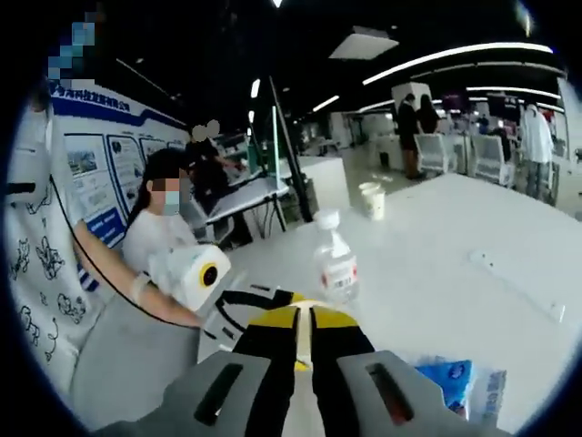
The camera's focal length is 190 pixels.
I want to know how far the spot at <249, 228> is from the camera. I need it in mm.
About 2005 millimeters
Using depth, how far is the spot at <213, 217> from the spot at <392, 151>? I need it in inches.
About 167.3 inches
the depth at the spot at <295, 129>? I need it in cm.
About 443.4 centimeters
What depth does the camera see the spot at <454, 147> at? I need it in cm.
About 230.3 centimeters
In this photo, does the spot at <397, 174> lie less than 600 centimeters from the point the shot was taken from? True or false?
True
